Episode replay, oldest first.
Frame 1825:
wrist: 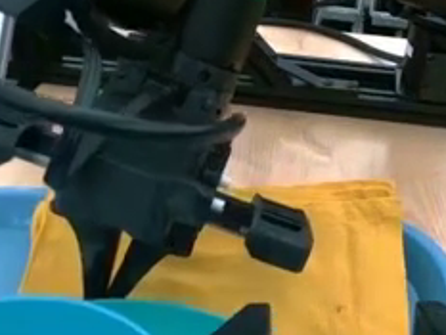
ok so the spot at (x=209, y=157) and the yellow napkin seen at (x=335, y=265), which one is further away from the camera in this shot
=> The yellow napkin seen at (x=335, y=265)
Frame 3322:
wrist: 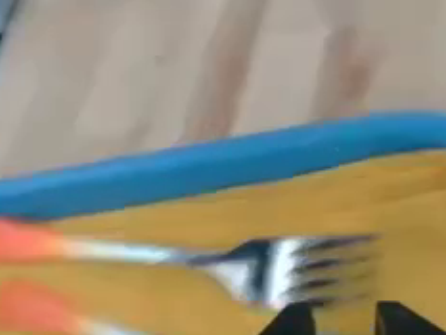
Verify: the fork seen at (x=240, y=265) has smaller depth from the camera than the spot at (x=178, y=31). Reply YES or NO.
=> YES
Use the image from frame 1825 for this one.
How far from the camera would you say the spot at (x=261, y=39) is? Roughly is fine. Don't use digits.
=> Fifty-five centimetres
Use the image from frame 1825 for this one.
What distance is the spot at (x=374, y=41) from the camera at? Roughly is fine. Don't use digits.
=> Sixty-seven centimetres
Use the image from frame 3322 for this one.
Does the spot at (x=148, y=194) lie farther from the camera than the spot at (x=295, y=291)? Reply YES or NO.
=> YES
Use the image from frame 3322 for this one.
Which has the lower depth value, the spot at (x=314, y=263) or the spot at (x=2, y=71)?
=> The spot at (x=314, y=263)
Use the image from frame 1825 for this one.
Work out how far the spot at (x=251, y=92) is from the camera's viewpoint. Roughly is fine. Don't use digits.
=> Fifty-six centimetres
